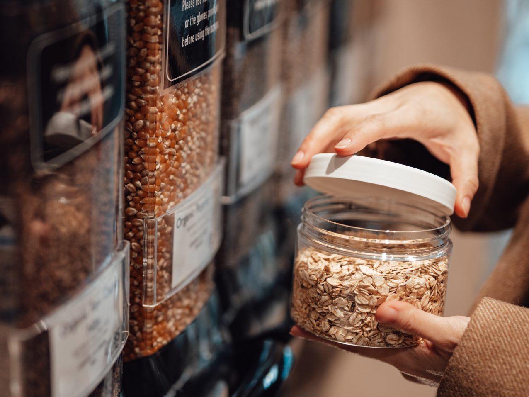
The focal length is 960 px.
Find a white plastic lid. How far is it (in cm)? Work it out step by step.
Position in the image: (379, 180)
Edges: (306, 169), (454, 195)
Apparent size = sqrt((454 - 306)^2 + (195 - 169)^2) = 150 px
Actual size: about 8.6 cm
Distance = focal length * actual size / apparent size = 960 * 8.6 / 150 = 55.0 cm
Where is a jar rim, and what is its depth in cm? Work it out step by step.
Position in the image: (395, 233)
Edges: (303, 210), (449, 232)
Apparent size = sqrt((449 - 303)^2 + (232 - 210)^2) = 148 px
Actual size: about 8.8 cm
Distance = focal length * actual size / apparent size = 960 * 8.8 / 148 = 57.1 cm
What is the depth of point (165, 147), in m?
0.521
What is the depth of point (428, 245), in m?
0.565
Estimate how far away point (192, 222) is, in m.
0.559
